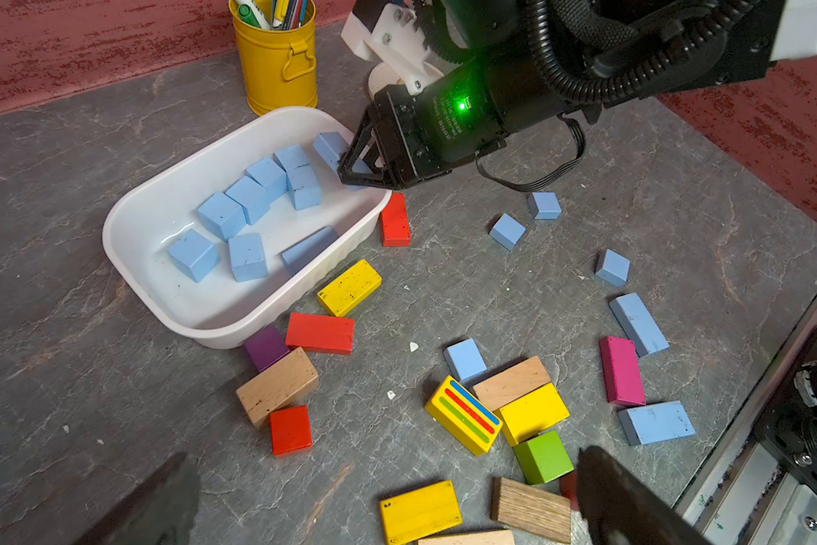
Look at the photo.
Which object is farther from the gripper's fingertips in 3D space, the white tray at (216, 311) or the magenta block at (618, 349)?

the magenta block

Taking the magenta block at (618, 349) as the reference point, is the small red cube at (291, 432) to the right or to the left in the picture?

left

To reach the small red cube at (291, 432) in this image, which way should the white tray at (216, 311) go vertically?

down

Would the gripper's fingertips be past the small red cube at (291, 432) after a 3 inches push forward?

no

